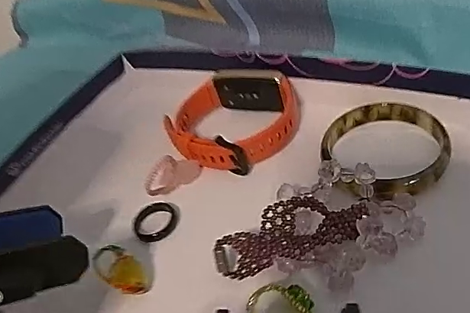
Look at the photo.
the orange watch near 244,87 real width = 7 centimetres
